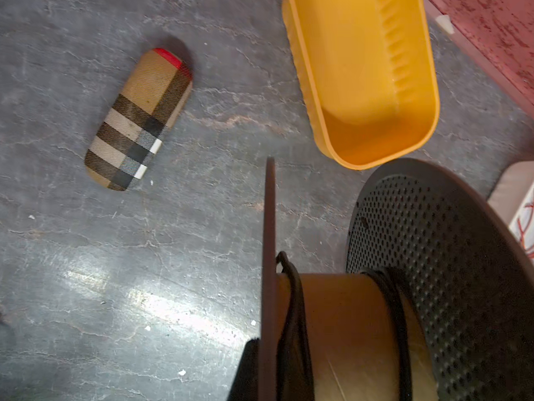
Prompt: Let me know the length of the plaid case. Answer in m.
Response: I'd say 0.157 m.

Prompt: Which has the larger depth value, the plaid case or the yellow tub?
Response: That's the yellow tub.

